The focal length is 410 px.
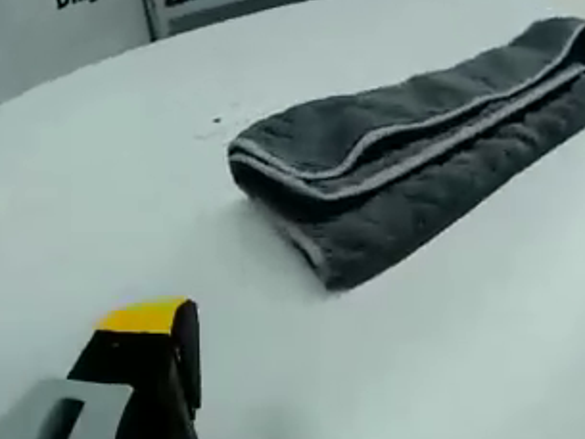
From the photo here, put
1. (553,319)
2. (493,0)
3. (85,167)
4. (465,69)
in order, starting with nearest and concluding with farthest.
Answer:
1. (553,319)
2. (465,69)
3. (85,167)
4. (493,0)

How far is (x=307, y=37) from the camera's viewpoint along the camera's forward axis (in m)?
0.643

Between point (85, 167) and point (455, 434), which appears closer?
point (455, 434)

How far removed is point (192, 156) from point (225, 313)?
189mm

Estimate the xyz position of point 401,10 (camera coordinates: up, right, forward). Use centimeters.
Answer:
(42.5, 20.9, 73.0)

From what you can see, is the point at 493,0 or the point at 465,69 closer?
the point at 465,69

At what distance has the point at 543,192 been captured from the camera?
0.224 meters

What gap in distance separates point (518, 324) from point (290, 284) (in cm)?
11.7

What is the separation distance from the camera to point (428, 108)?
25.3cm

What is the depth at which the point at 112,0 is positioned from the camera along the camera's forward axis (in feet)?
6.716

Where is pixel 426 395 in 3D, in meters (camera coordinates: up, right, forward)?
(-0.075, 0.049, 0.152)

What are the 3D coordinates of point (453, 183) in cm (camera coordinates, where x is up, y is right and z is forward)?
(2.0, 9.3, 22.2)

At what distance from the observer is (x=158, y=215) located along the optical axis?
0.296 m

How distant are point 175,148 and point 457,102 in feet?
0.854

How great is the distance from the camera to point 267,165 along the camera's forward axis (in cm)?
22.7

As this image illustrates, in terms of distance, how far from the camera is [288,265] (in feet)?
0.759

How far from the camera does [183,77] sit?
57.6 cm

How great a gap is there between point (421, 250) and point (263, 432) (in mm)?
129

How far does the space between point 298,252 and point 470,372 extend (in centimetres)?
11.8

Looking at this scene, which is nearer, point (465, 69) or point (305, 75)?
point (465, 69)

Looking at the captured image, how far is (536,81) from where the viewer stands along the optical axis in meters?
0.265

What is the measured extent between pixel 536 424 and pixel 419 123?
0.186m

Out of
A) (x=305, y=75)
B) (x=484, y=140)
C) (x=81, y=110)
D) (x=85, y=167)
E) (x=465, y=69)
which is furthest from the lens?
(x=81, y=110)
